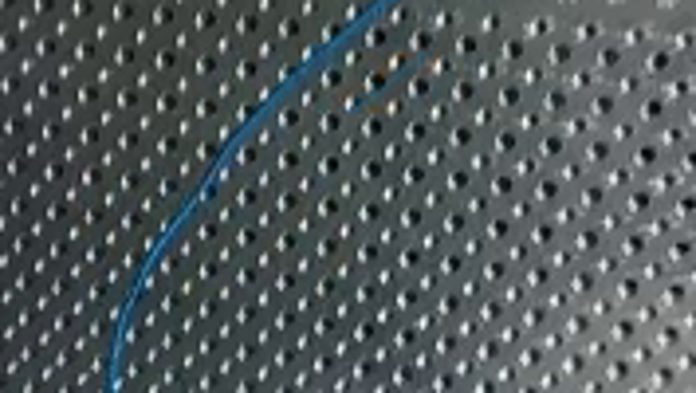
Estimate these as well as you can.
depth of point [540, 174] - 0.514 m.
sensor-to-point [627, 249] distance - 0.511 m.
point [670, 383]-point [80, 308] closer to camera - Point [670, 383].
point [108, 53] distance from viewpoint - 0.561 m.
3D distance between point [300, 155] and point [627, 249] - 0.153 m.
